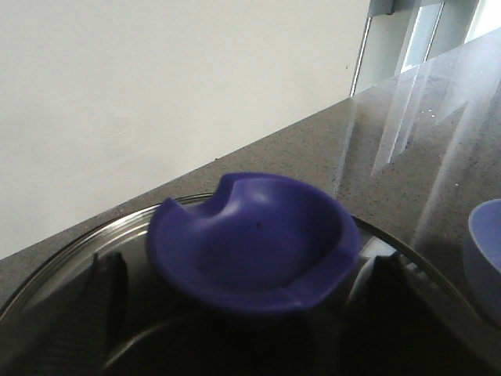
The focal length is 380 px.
Compute the distance along the gripper's forward axis from the finger tips to the light blue bowl located at (477,265).
(A) 331 millimeters
(B) 159 millimeters
B
Could you work out how far sideways the hand needs to shift to line up with the light blue bowl located at (477,265)?
(A) 179 millimeters right
(B) 179 millimeters left
A
